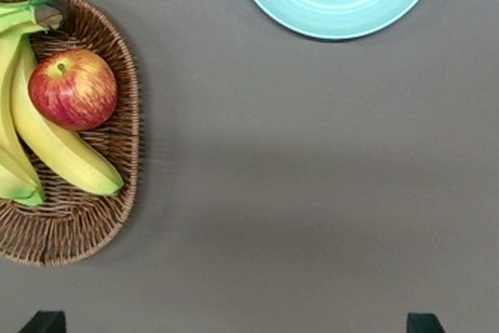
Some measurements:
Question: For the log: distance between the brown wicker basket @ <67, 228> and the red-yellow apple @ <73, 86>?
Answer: About 17.0 cm.

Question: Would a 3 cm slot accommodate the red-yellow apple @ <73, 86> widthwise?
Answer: nope

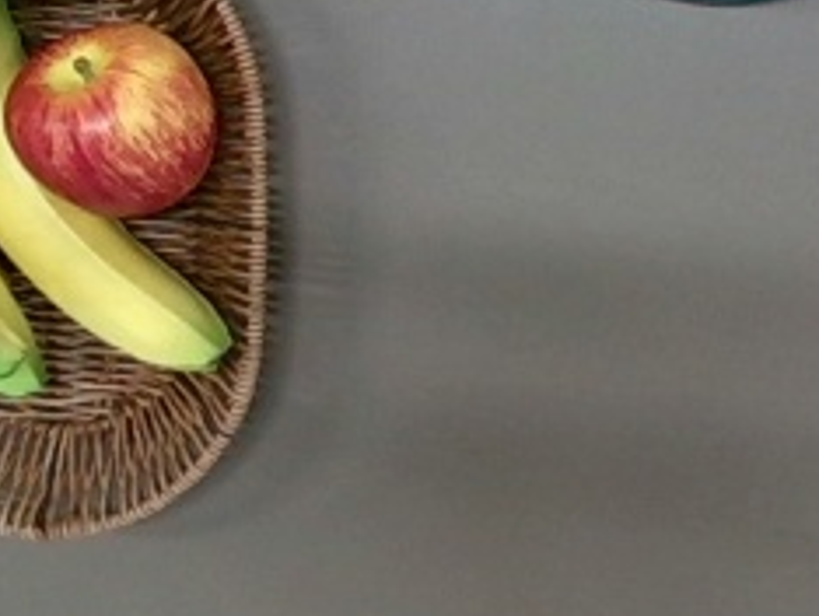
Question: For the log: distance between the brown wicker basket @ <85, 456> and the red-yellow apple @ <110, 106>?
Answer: About 17.6 cm.

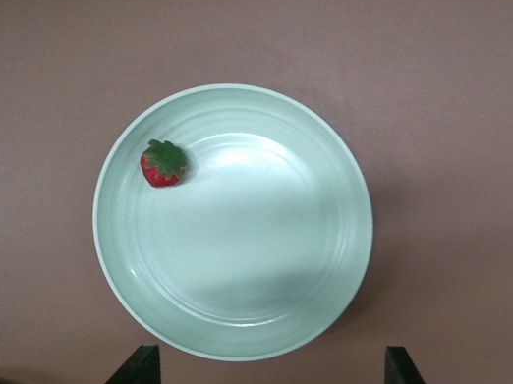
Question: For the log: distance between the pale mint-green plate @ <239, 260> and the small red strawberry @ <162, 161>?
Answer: About 9.1 cm.

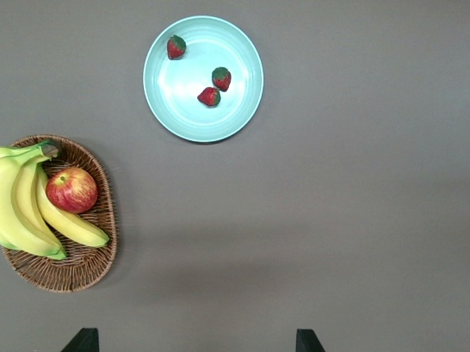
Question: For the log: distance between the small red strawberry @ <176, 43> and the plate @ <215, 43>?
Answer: About 6.9 cm.

